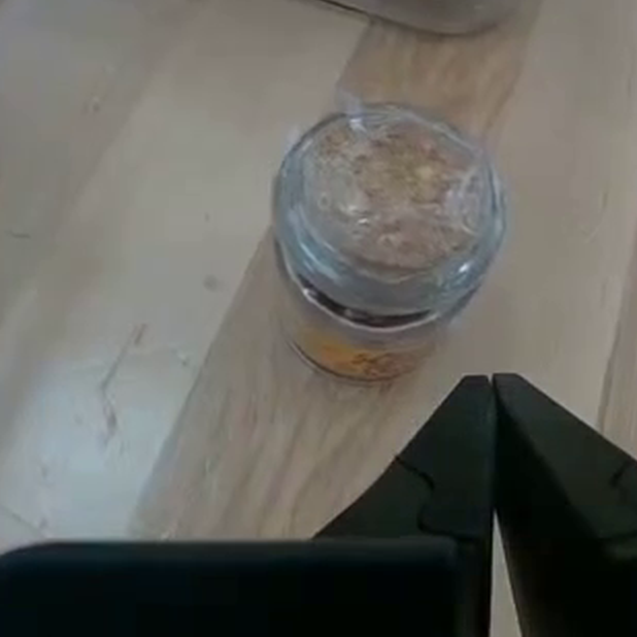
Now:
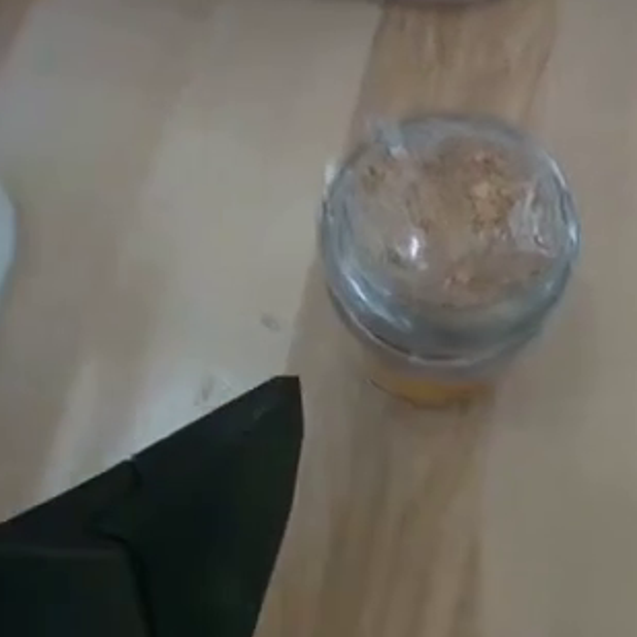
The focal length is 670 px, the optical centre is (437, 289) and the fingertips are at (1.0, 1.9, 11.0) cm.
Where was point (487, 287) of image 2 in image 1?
[415, 252]
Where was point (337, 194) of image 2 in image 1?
[295, 156]
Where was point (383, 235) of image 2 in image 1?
[330, 192]
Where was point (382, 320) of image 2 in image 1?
[317, 269]
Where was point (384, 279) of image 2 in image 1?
[325, 231]
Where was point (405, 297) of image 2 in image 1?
[341, 250]
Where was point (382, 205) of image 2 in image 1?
[333, 167]
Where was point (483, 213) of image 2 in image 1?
[423, 192]
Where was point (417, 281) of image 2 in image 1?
[354, 236]
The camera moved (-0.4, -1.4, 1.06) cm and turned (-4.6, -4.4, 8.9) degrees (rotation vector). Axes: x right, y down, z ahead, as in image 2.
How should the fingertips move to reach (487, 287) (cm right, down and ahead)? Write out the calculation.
Match in image 1: (415, 252)
Lens distortion: small
Corrected for the turn = (415, 252) rotated by (4.6, 4.4, -8.9) degrees = (457, 198)
Disparity in y = 198 − 287 = -89 px
Pixels from centre = 198 − 289 = -91 px
Depth = (focal length × move down − pixels from centre × move ahead) / disparity = (670 × (-1.4) − (-91) × 1.06) / (-89) = (-938 − (-96.46)) / (-89) = -841.54 / (-89) = 9.5 cm
Right of the camera = (x − centre x) × depth / focal length = (487 − 437) × 9.5 / 670 = 0.7 cm
Down from the camera = (y − centre y) × depth / focal length = (287 − 289) × 9.5 / 670 = 0.0 cm
From the fingertips = (right, down, depth) − fingertips = (0.7, 0.0, 9.5) − (1.0, 1.9, 11.0) = (-0.3, -1.9, -1.5) cm
Is that point where the fingertips would close? no
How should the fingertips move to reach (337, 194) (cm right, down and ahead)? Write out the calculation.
Match in image 1: (295, 156)
Lens distortion: small
Corrected for the turn = (295, 156) rotated by (4.6, 4.4, -8.9) degrees = (323, 122)
Disparity in y = 122 − 194 = -72 px
Pixels from centre = 122 − 289 = -167 px
Depth = (focal length × move down − pixels from centre × move ahead) / disparity = (670 × (-1.4) − (-167) × 1.06) / (-72) = (-938 − (-177.02)) / (-72) = -760.98 / (-72) = 10.6 cm
Right of the camera = (x − centre x) × depth / focal length = (337 − 437) × 10.6 / 670 = -1.6 cm
Down from the camera = (y − centre y) × depth / focal length = (194 − 289) × 10.6 / 670 = -1.5 cm
From the fingertips = (right, down, depth) − fingertips = (-1.6, -1.5, 10.6) − (1.0, 1.9, 11.0) = (-2.6, -3.4, -0.4) cm
Is that point where the fingertips would close? no
